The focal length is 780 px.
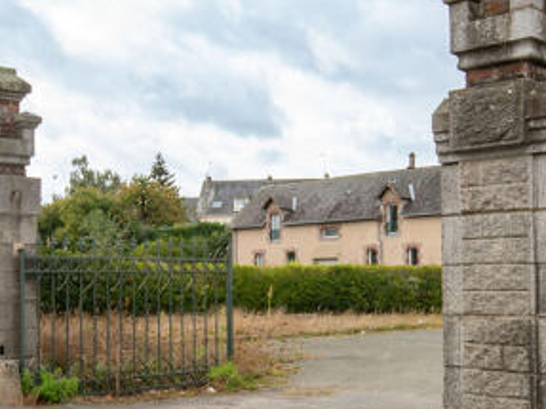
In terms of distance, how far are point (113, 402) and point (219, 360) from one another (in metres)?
2.31

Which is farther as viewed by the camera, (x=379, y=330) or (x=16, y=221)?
(x=379, y=330)

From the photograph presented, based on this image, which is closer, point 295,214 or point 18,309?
point 18,309

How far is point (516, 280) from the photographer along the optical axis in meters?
5.08

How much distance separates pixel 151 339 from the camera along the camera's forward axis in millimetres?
12375

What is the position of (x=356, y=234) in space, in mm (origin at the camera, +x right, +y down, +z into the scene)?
(5112, 1867, 47391)

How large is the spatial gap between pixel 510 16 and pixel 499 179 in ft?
3.60

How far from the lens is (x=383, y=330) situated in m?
21.8

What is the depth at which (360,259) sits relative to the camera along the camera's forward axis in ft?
154

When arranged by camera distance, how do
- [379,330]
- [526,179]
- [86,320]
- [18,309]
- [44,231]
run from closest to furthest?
[526,179]
[18,309]
[86,320]
[379,330]
[44,231]

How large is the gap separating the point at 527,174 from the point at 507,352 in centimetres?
119

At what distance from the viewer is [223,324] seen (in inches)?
680

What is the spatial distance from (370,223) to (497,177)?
137 feet

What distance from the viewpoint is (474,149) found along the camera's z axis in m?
5.32

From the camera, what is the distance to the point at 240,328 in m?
17.3

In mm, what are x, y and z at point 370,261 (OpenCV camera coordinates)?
(5810, 3420, 46413)

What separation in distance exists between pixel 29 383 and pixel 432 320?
16.6 metres

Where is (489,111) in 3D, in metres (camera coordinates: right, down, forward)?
(1.46, -0.63, 5.23)

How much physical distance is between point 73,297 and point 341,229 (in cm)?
3561

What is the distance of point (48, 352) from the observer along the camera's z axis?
34.4 feet

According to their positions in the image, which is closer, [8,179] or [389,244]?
[8,179]

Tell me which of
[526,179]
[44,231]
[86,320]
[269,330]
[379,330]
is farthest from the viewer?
[44,231]

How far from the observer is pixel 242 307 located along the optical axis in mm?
26179
